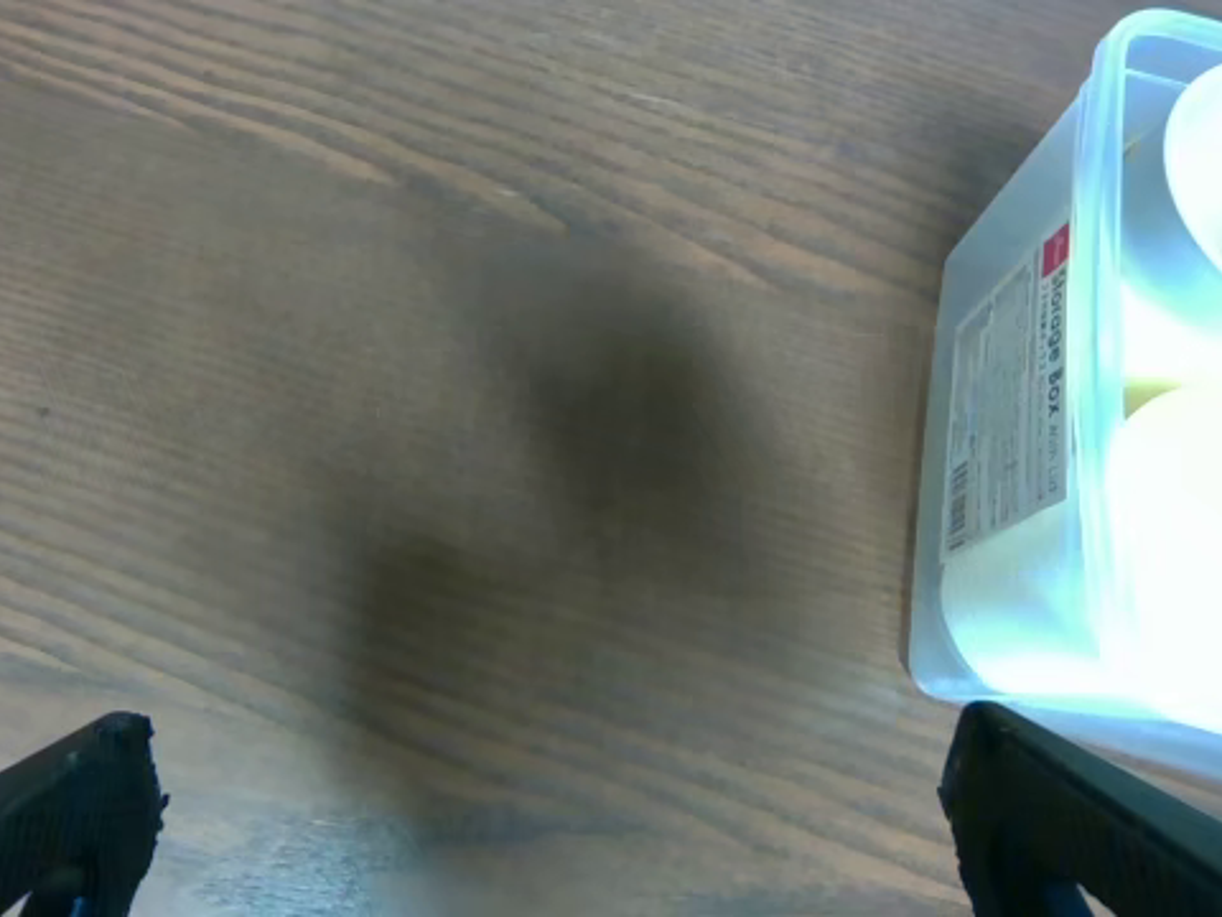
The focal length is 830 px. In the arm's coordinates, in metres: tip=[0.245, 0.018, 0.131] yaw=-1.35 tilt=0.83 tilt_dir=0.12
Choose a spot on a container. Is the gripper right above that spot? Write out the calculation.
Container: pixel (1098, 263)
Where the gripper would land: (468, 768)
Error right in the picture ≈ 0.139 m
Error up in the picture ≈ 0.111 m
Picture right, in the arm's axes = (cos(yaw), sin(yaw)) = (cos(-1.35), sin(-1.35)) = (0.219, -0.976)
Picture up, in the arm's axes = (-sin(yaw), cos(yaw)) = (0.976, 0.219)
Move = error right × picture right + error up × picture up = 0.139 × (0.219, -0.976) + 0.111 × (0.976, 0.219) = (0.139, -0.111) m
New position = tip + move = (0.245, 0.018) + (0.139, -0.111) = (0.384, -0.093) m
Length of the move = √(0.139² + (-0.111)²) = 0.178 m
Lined up (within 0.02 m)? 0.178 ≥ 0.02, so no
